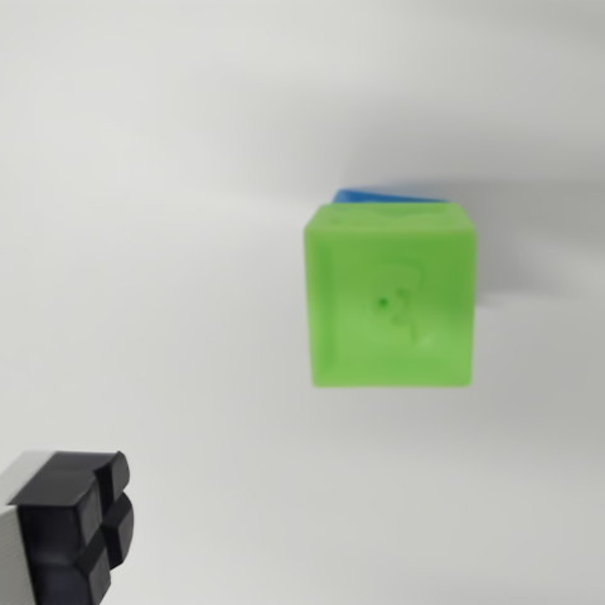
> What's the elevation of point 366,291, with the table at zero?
~0.103m
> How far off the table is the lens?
~0.301m
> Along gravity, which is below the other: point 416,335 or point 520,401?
point 520,401
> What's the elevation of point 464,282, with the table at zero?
~0.104m
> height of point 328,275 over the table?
~0.104m
